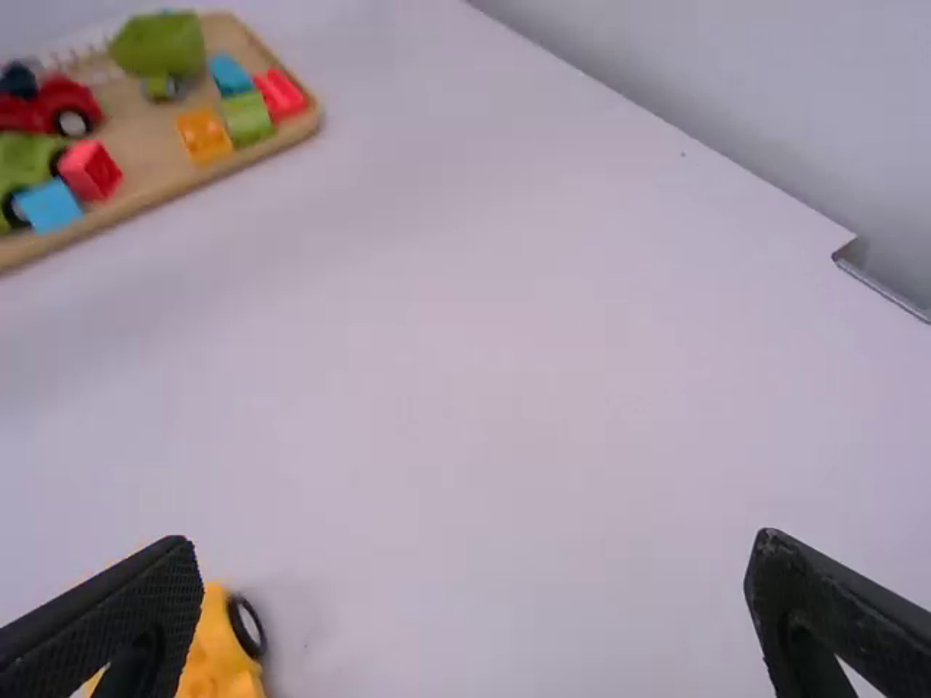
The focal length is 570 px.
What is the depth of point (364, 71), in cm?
51.4
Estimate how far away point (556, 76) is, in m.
0.481
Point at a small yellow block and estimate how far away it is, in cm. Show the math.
Position in the image: (205, 138)
Edges: (183, 143), (223, 127)
Span in pixels = √((223 - 183)² + (143 - 127)²) = 43 px
Actual span ≈ 3.3 cm
Distance from the camera = focal length × actual span / span in pixels = 570 × 3.3 / 43 = 43.7 cm
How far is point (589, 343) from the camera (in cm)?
31.7
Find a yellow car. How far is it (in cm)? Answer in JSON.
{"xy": [227, 646], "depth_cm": 21.8}
